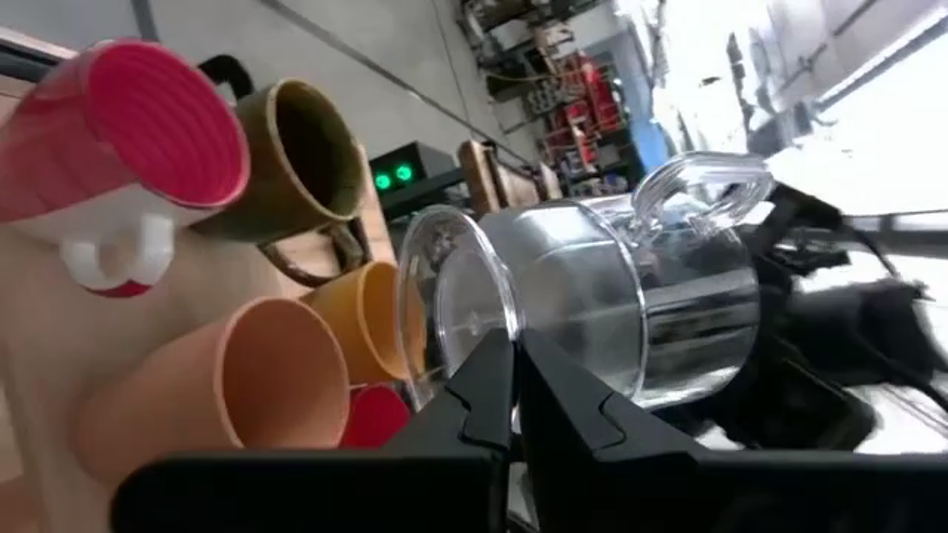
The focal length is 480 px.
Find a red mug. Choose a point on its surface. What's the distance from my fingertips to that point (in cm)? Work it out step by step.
Where the fingertips would meet: at (521, 354), depth ≈ 11.0 cm
Red mug: at (166, 145), depth ≈ 26.2 cm
Ahead = object depth - fingertip depth = 26.2 - 11.0 = 15.2 cm
Right of the fingertips ≈ -18.1 cm
Down from the fingertips ≈ -8.8 cm
Distance = √(ahead² + right² + down²) = √(15.2² + (-18.1)² + (-8.8)²) = 25.2 cm
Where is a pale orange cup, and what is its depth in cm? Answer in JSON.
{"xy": [353, 301], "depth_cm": 30.3}
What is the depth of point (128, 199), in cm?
21.1
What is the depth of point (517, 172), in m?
2.25
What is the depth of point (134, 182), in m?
0.20
